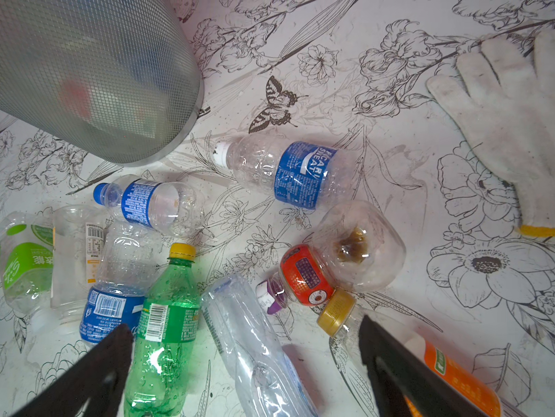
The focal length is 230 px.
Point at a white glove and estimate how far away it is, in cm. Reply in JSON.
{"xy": [518, 116], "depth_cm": 24.6}
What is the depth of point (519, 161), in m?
0.24
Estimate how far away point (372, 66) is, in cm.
30.9
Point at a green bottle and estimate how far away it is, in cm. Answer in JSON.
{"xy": [155, 390], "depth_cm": 21.9}
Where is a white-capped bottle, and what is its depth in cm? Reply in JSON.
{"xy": [305, 172], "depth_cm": 23.2}
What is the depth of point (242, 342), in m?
0.22
